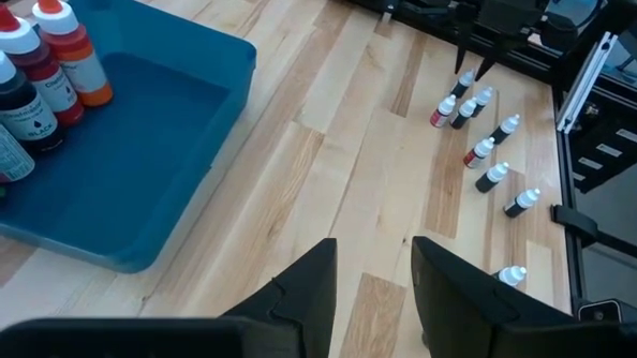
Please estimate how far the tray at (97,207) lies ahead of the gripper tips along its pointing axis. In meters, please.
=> 0.19 meters
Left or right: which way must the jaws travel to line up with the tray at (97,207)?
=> left
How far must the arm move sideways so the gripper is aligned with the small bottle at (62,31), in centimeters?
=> left by 25 centimeters
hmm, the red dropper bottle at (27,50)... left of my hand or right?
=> left
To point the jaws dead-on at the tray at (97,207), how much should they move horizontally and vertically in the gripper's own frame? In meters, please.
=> left by 0.23 meters and down by 0.06 meters
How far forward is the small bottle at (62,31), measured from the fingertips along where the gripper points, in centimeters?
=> 22 centimeters
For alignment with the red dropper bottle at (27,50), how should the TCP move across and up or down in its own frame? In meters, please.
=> left by 0.26 meters and up by 0.07 meters
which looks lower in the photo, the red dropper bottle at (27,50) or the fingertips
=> the fingertips
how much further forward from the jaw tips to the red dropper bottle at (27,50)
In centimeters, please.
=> 20 centimeters
